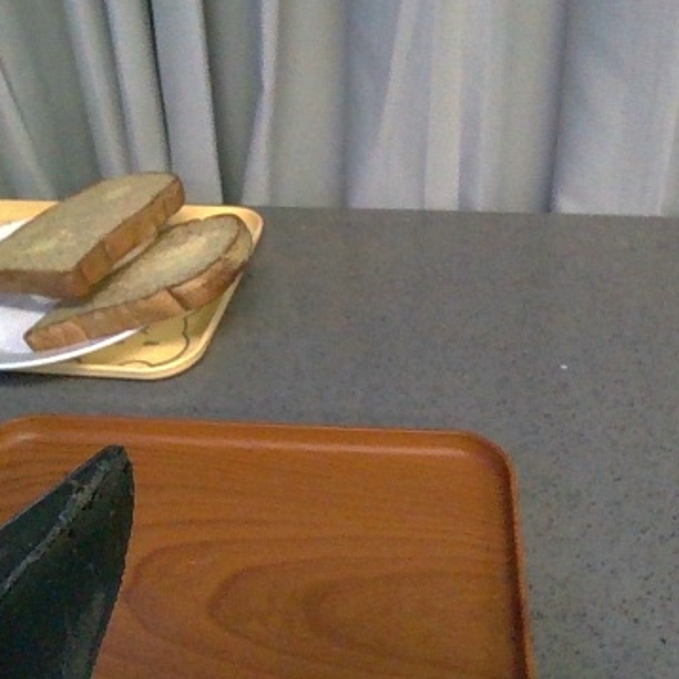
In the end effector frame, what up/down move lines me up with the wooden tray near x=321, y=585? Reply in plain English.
The wooden tray near x=321, y=585 is 226 millimeters down.
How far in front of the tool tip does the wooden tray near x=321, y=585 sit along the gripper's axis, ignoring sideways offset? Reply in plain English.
166 millimeters forward.
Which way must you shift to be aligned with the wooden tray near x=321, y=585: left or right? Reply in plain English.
Going by the photo, left.
